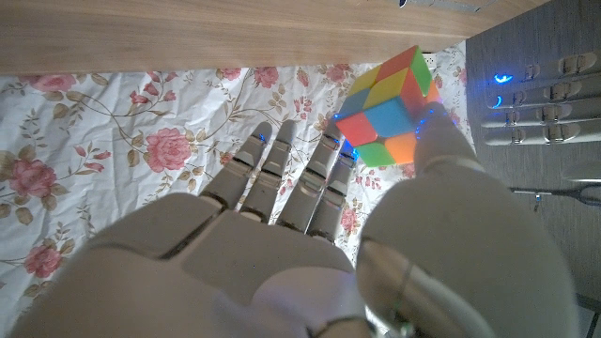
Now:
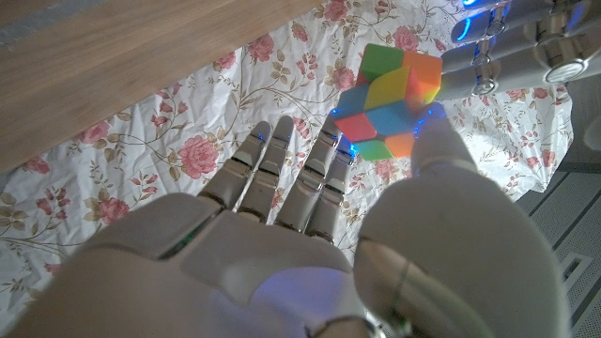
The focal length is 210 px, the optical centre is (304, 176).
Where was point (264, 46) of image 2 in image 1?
[269, 75]
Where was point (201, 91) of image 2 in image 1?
[196, 89]
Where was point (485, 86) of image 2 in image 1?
moved
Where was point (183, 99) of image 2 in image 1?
[174, 89]
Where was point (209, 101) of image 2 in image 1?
[201, 101]
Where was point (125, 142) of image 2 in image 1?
[87, 105]
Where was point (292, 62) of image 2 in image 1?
[290, 98]
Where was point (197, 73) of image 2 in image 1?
[198, 72]
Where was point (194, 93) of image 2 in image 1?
[188, 88]
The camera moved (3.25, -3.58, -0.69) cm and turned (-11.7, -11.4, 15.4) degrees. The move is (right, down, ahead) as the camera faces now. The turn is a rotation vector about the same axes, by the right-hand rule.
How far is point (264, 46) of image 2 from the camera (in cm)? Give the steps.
Same point in image 1: (269, 75)
Lens distortion: small, but non-square pixels can throw off triangulation
Estimated depth ≈ 48.2 cm
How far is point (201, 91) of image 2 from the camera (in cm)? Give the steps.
Same point in image 1: (196, 89)
Lens distortion: small, but non-square pixels can throw off triangulation
Estimated depth ≈ 45.5 cm
